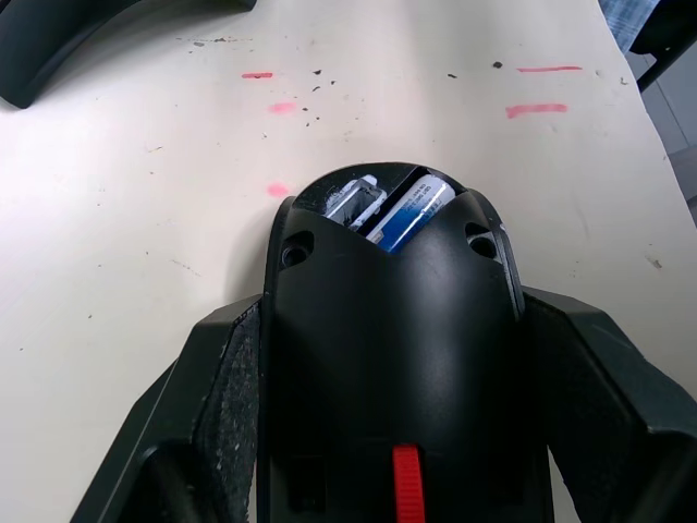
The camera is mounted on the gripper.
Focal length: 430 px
How far back from the lens is the battery near (410, 209) in cm? Just the number. 9.8
From the camera, how far is the spot at pixel (168, 289) in cm? Just the number. 11.9
In the actual world, the battery near (410, 209) is how far from the spot at pixel (329, 113) in cm? Just the number. 6.6
Does the spot at pixel (338, 112) appear closer to the camera than the spot at pixel (475, 438) in this picture? no
How far away does the spot at pixel (329, 113) sit from the point where this was shot in cm? Just the number. 14.7
Which one is more in the foreground, the spot at pixel (618, 258) or the spot at pixel (501, 21)? spot at pixel (618, 258)
Determine whether the spot at pixel (325, 113) is positioned at a distance of less than 8 centimetres from the camera. no
What is the direct line distance between the spot at pixel (501, 21) and the spot at pixel (325, 113) in cm? Just the number. 8.3
